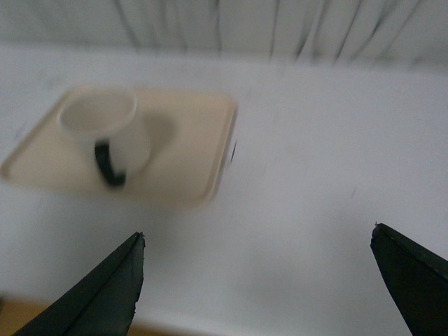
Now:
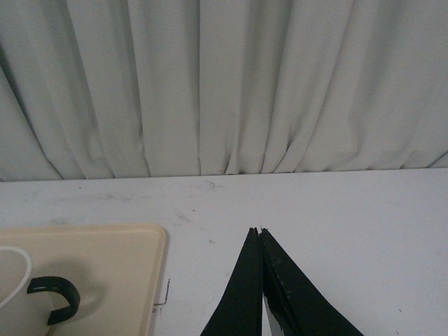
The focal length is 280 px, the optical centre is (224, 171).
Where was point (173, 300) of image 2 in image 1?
[239, 158]
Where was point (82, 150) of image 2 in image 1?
[160, 15]
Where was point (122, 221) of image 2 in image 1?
[195, 89]
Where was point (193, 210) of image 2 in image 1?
[262, 87]
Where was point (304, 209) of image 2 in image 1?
[378, 99]
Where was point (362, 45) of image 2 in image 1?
out of view
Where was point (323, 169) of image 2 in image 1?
[413, 57]
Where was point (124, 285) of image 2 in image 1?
[198, 141]
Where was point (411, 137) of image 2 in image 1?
out of view
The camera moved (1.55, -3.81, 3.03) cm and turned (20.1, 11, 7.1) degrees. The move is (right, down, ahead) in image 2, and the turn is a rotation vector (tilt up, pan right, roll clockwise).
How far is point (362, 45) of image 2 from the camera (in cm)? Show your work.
In image 1: out of view, so can't triangulate
Depth by eye ≈ 41.0 cm
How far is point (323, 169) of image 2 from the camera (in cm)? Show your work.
In image 1: (413, 57)
Lens distortion: small
With the camera's turn undone = (413, 57) rotated by (-20.1, -11, -7.1) degrees = (325, 151)
Parallax in y = 151 - 169 = -18 px
Pixels from centre = 151 - 171 = -20 px
Depth = (focal length × move down - pixels from centre × move ahead) / parallax = (280 × (-3.81) - (-20) × 3.03) / (-18) = (-1066.8 - (-60.6)) / (-18) = -1006.2 / (-18) = 55.9 cm
